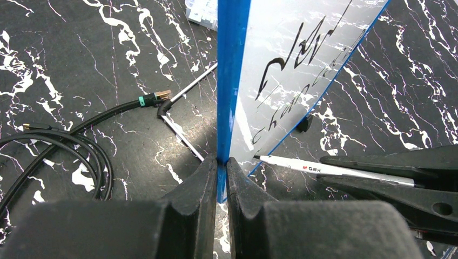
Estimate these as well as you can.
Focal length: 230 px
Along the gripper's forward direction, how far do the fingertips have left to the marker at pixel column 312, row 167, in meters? 0.023 m
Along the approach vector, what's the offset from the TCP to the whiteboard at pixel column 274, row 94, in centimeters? 1.3 cm
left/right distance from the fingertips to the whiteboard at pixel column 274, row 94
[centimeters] right: 2.9 cm
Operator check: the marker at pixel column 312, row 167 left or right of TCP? right
